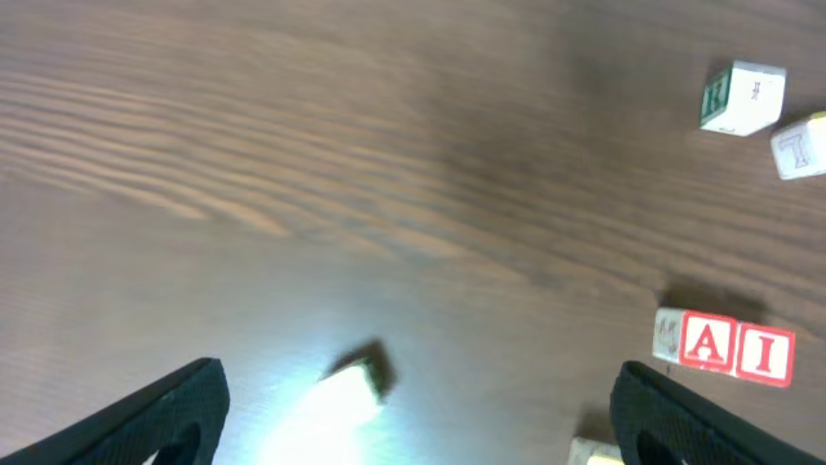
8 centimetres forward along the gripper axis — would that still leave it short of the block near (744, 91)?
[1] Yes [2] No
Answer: [1]
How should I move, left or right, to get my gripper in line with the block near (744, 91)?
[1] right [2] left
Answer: [1]
